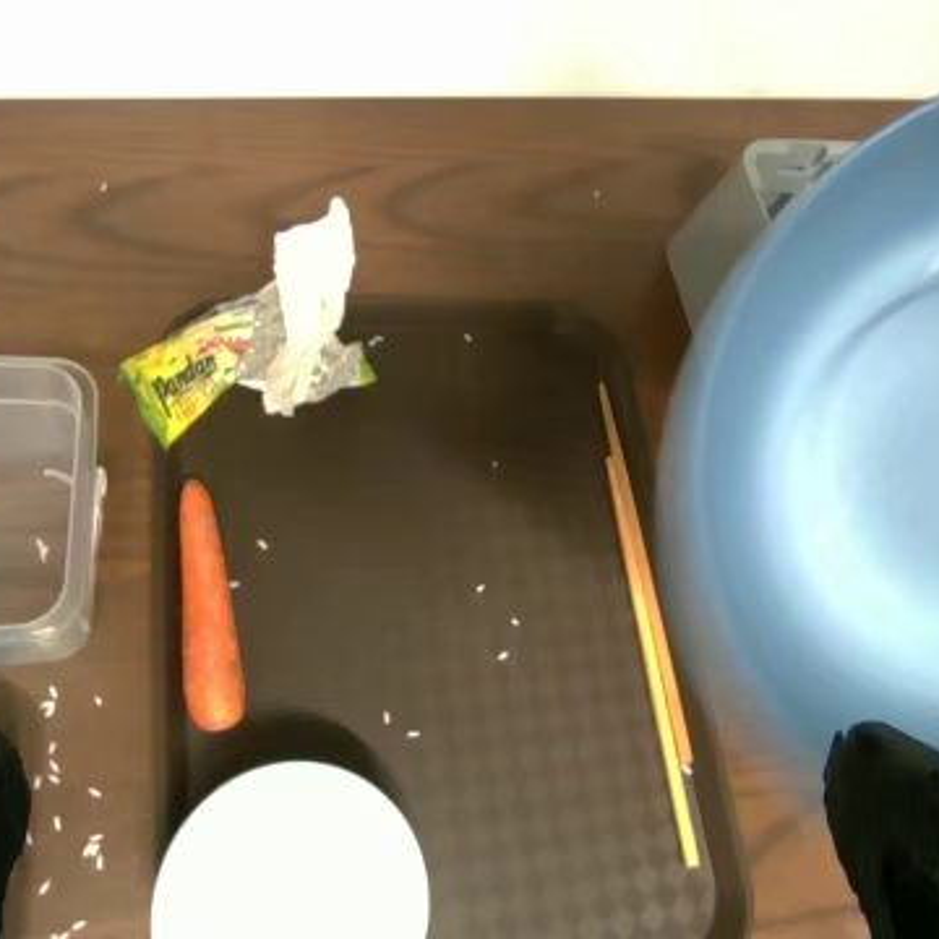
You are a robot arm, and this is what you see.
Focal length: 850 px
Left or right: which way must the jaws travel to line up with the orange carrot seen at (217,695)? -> left
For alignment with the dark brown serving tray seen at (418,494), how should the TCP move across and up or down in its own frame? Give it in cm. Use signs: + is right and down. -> (-0.7, 16.4)
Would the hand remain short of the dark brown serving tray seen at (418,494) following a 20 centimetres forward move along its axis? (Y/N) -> Y.
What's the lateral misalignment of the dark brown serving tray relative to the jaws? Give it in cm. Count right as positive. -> -0.7
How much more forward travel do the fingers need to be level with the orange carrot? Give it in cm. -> 25.2
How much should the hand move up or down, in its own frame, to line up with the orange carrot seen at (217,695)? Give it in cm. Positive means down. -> 20.8
